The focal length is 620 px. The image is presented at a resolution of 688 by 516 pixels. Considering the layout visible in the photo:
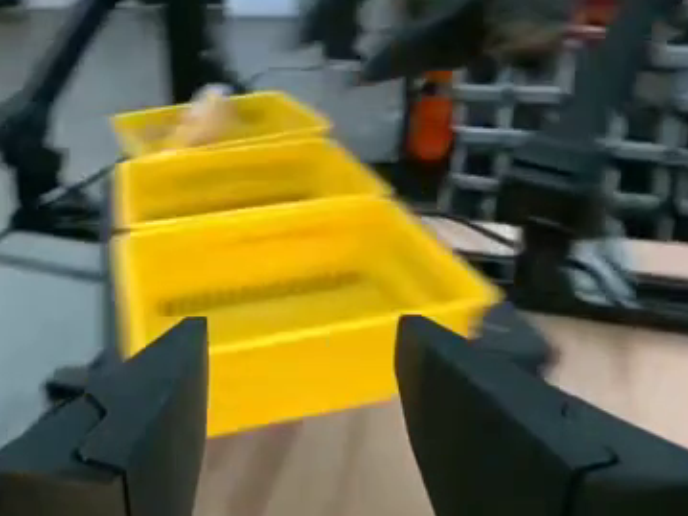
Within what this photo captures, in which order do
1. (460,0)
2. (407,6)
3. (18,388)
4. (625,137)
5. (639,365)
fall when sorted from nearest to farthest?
1. (460,0)
2. (407,6)
3. (639,365)
4. (18,388)
5. (625,137)

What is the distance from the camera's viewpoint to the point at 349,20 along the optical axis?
0.366 metres

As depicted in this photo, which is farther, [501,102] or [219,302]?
[501,102]

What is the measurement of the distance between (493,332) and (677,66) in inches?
77.63

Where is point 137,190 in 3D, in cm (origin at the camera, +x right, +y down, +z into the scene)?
(-14.2, -4.6, 40.5)

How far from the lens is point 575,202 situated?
578 mm

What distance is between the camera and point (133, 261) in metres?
0.310

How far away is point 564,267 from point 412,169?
217.0 cm

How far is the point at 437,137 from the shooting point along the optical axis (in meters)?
2.670

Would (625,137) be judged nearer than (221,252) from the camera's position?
No

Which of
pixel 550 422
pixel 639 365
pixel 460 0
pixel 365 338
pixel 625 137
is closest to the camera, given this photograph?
pixel 550 422

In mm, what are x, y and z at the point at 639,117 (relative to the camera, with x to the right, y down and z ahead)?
(925, -451, 2130)

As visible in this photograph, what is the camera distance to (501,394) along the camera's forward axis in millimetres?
78

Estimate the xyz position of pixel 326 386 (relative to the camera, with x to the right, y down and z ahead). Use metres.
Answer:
(-0.009, 0.055, 0.269)

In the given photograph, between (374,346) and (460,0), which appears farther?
(460,0)

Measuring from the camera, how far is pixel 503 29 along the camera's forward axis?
1.122ft

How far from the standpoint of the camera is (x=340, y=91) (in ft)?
12.677

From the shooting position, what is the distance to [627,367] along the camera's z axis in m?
0.575

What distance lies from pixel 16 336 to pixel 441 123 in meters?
1.844

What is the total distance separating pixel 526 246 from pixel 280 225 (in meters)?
0.357

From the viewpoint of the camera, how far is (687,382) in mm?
560

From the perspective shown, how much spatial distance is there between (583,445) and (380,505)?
1.291ft

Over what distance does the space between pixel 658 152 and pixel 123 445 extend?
7.547ft
